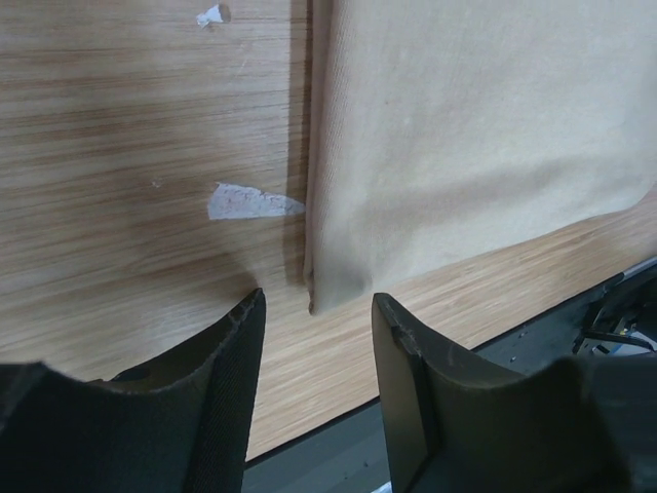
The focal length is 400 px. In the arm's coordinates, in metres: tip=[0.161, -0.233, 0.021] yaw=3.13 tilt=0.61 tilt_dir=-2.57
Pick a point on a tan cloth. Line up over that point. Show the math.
Tan cloth: pixel (479, 127)
Spot straight below the gripper: (317, 295)
Offset right in the picture: about 0.073 m
Offset up in the picture: about 0.053 m
Picture right, in the arm's axes = (cos(yaw), sin(yaw)) = (cos(3.13), sin(3.13)) = (-1.000, 0.012)
Picture up, in the arm's axes = (-sin(yaw), cos(yaw)) = (-0.012, -1.000)
Move = offset right * picture right + offset up * picture up = 0.073 * (-1.000, 0.012) + 0.053 * (-0.012, -1.000) = (-0.074, -0.052) m
Goal = tip + move = (0.161, -0.233) + (-0.074, -0.052) = (0.087, -0.285) m
Length of the move = sqrt((-0.074)^2 + (-0.052)^2) = 0.090 m
Lined up before the move (within 0.02 m)? 0.090 >= 0.02, so no
